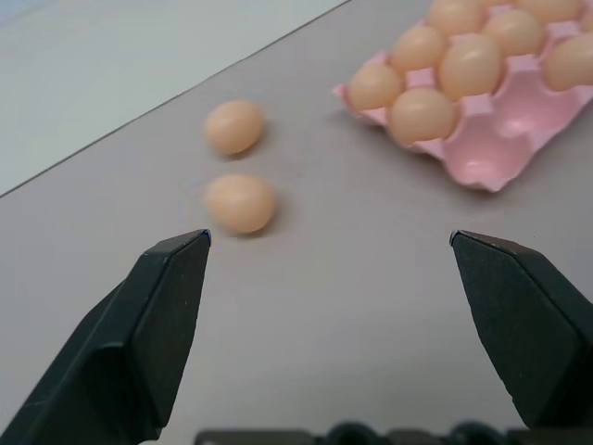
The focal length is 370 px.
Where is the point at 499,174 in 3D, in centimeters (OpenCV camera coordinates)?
(12.0, -3.0, 21.6)

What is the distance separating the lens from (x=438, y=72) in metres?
0.25

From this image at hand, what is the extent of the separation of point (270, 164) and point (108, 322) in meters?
0.22

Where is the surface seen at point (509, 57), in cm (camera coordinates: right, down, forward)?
(14.0, -11.1, 23.9)

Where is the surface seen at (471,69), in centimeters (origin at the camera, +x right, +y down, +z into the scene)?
(11.1, -9.9, 23.1)

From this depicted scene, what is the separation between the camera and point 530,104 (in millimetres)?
237

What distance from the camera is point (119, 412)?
6.3cm

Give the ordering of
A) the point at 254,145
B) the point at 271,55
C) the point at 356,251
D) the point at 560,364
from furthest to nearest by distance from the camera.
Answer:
1. the point at 271,55
2. the point at 254,145
3. the point at 356,251
4. the point at 560,364

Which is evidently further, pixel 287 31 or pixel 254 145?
pixel 287 31

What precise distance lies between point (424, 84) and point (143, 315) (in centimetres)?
24.0

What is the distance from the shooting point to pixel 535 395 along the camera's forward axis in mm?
70

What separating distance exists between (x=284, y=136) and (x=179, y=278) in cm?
22.1

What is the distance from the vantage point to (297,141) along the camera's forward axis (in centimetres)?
27.8

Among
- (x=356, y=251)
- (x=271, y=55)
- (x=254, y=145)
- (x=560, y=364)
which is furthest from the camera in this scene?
(x=271, y=55)

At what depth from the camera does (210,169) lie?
27.9cm

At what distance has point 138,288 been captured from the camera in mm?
67

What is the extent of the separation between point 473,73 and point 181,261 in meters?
0.23

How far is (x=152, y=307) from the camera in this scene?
0.06 metres

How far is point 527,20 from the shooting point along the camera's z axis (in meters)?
0.24

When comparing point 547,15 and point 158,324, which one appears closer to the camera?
point 158,324

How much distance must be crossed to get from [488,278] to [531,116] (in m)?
0.20

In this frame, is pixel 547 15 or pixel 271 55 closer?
pixel 547 15

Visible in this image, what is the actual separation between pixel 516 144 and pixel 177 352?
8.76 inches
